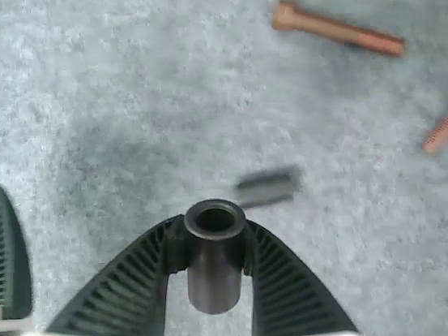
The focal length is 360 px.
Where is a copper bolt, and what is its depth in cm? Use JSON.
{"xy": [288, 18], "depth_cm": 19.6}
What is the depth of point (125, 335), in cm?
8.1
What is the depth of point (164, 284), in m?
0.105
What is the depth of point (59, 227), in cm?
25.6
